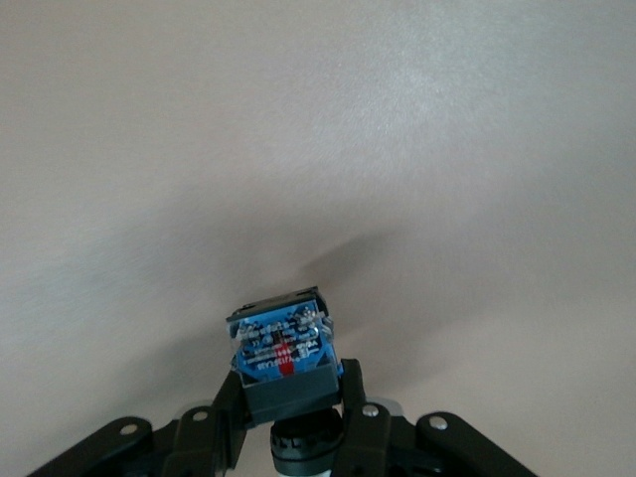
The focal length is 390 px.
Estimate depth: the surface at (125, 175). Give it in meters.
0.182 m
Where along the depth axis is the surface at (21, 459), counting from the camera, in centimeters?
20.9 cm
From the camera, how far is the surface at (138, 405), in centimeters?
20.2 cm
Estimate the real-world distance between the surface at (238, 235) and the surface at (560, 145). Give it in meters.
0.156 m
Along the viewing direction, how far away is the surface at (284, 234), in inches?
7.3 in
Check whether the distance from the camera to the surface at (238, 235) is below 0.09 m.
no
